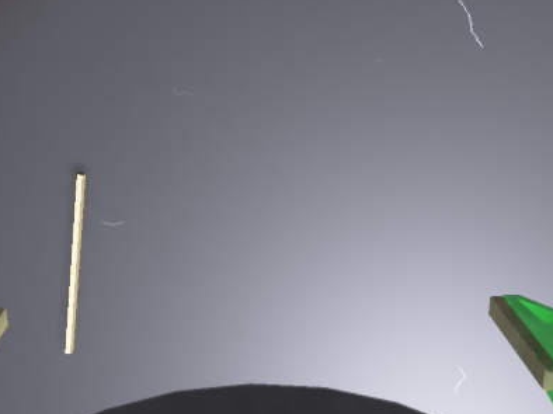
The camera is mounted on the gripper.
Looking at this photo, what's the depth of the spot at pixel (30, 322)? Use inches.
10 in

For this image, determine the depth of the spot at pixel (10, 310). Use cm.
25 cm

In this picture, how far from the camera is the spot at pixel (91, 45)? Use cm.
23 cm

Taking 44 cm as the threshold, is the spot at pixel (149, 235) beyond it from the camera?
no

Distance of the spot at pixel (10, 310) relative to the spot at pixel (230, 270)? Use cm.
8 cm

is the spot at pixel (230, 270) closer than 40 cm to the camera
yes

